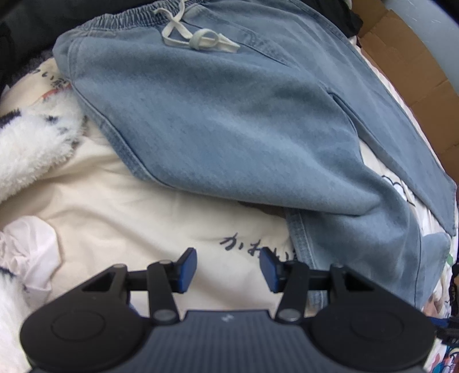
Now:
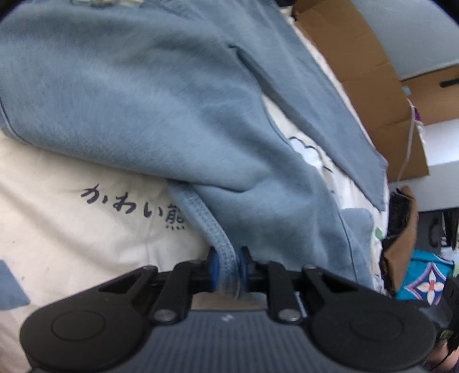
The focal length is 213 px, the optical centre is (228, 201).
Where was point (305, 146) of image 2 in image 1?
[393, 183]
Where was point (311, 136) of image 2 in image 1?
[396, 172]
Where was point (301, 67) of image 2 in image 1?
[379, 102]
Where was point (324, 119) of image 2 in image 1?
[404, 153]
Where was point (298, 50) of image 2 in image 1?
[373, 83]
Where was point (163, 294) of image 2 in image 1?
on the gripper
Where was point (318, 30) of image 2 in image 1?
[379, 54]
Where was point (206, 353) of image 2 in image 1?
on the gripper
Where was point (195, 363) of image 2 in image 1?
on the gripper
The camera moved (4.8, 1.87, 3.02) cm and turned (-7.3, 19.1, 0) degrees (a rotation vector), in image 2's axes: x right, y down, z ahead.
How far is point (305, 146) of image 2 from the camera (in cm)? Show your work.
In image 1: (393, 183)
Lens distortion: too large to triangulate
Depth ≈ 32.7 cm
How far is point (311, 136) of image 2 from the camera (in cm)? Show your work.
In image 1: (396, 172)
Lens distortion: too large to triangulate
Depth ≈ 33.8 cm
